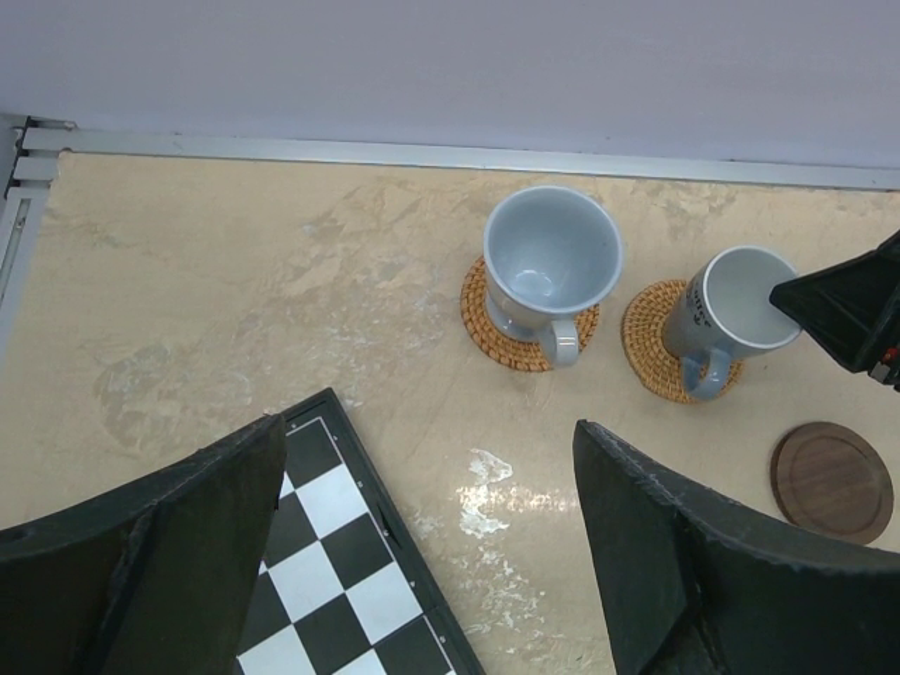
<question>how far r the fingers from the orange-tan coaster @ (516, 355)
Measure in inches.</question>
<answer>About 10.6 in.</answer>
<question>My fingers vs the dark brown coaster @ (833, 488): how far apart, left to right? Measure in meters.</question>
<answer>0.281 m right.</answer>
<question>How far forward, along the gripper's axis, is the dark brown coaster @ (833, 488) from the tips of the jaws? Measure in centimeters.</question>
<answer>About 10.1 cm.</answer>
